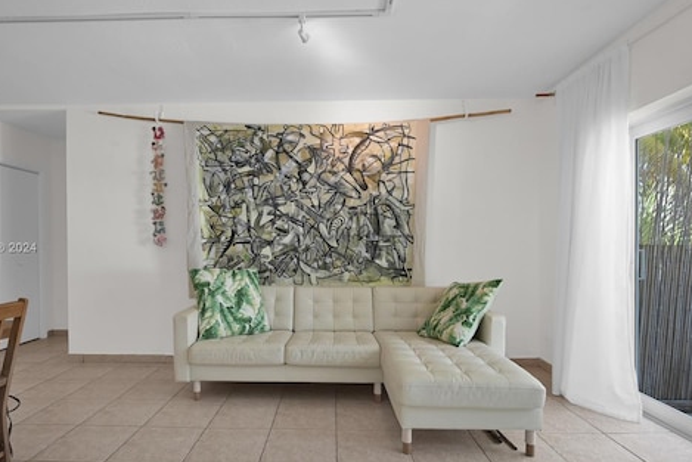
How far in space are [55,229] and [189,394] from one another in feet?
10.2

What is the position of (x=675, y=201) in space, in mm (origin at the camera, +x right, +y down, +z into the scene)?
(2002, -174, 2631)

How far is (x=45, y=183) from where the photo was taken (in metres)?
4.54

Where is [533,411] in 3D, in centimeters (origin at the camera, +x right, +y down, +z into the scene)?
(96, 93, 212)

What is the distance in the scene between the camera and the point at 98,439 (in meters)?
2.17

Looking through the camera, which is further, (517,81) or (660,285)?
(517,81)

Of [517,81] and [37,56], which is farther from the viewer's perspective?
[517,81]

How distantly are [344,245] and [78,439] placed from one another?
2.30 m

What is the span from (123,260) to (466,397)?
3.17 metres

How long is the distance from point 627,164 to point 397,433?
2174mm

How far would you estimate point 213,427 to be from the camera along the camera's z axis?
7.77 feet

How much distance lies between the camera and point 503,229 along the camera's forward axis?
3735 mm

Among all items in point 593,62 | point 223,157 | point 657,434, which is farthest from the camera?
point 223,157

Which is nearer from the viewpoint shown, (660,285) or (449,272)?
(660,285)

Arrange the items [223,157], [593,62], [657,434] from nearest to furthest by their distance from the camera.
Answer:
[657,434] < [593,62] < [223,157]

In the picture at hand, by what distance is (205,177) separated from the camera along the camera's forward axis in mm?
3569

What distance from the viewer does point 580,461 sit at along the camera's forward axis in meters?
2.12

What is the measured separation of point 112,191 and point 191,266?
41.8 inches

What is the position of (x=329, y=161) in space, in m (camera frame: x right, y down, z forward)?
(-0.16, -0.60, 3.58)

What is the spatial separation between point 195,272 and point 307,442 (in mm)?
1540

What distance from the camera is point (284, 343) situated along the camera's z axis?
283 cm

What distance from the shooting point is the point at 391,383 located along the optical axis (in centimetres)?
234

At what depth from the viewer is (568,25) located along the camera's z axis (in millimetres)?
2557
